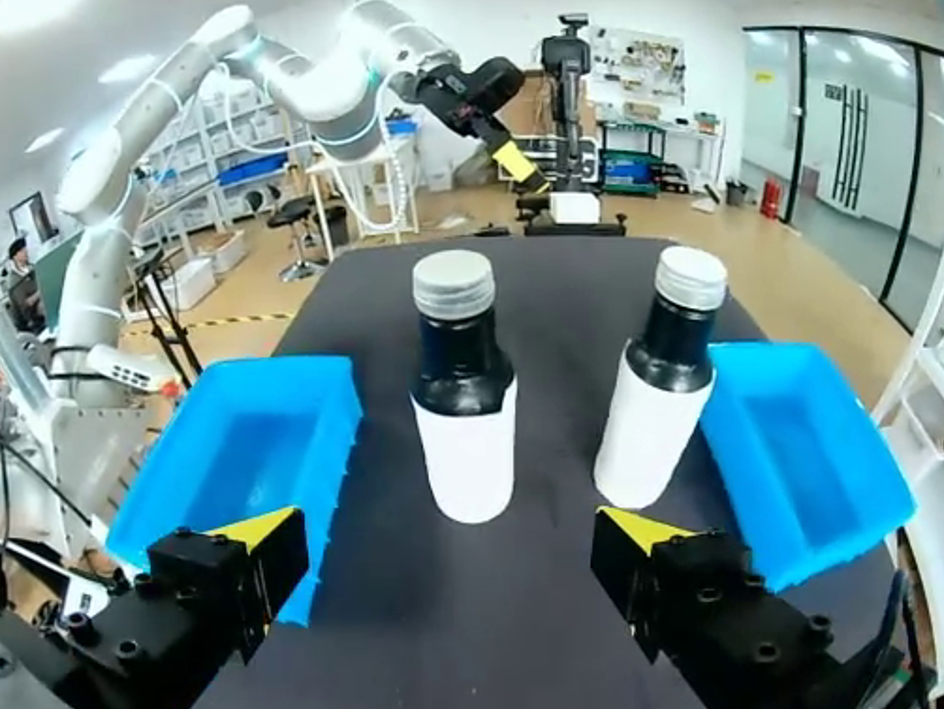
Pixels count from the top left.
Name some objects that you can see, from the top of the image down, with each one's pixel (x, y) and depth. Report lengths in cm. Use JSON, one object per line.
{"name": "cardboard box", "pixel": [529, 111], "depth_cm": 318.2}
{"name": "red fire extinguisher", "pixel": [770, 205], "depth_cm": 302.1}
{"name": "black stool", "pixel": [292, 213], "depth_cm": 224.9}
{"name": "white plastic bin", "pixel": [236, 249], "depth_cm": 277.0}
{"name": "white plastic bin", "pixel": [185, 288], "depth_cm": 223.8}
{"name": "black bottle", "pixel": [666, 373], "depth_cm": 20.8}
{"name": "black bottle", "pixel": [465, 386], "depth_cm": 20.8}
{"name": "blue plastic tray", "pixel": [252, 437], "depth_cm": 36.3}

